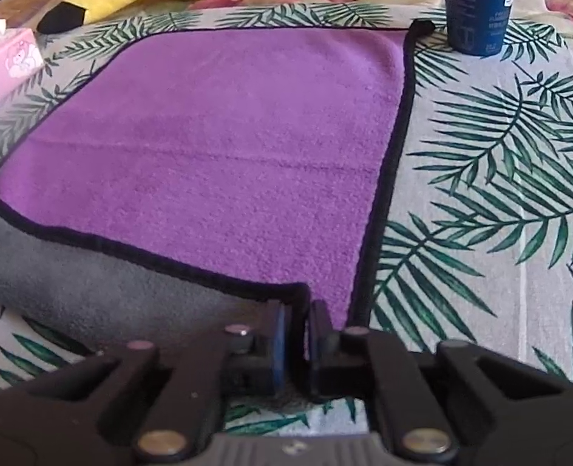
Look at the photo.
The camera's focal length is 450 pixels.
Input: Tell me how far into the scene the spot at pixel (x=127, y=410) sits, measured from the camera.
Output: 0.069m
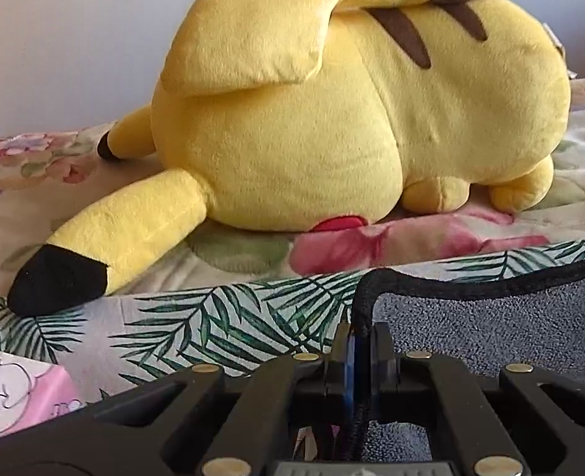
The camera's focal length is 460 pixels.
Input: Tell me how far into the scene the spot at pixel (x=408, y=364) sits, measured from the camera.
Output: 0.102m
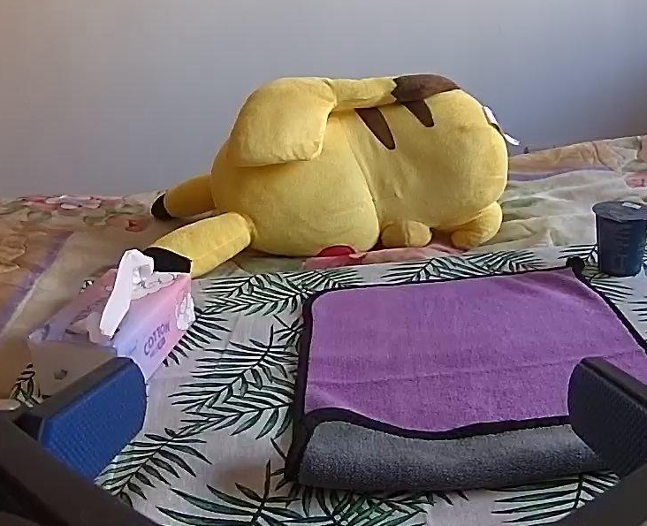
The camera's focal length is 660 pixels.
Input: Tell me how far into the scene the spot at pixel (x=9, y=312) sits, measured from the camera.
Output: 0.646m
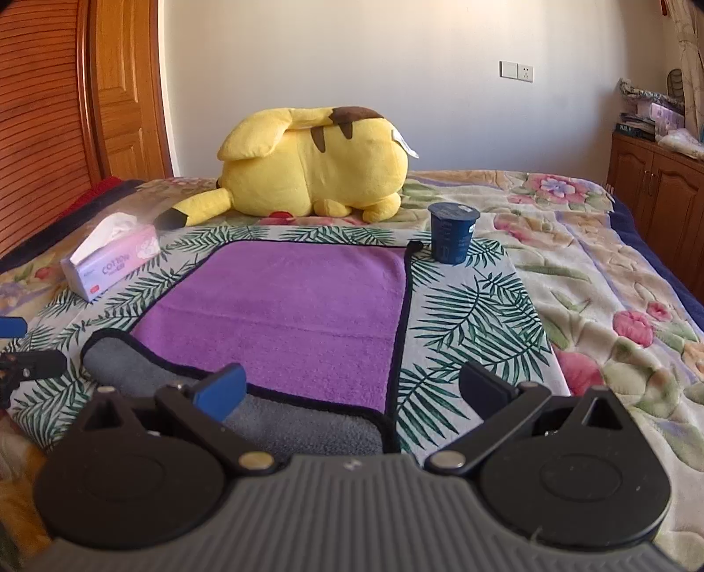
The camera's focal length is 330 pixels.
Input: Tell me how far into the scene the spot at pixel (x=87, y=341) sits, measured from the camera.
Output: 0.220m
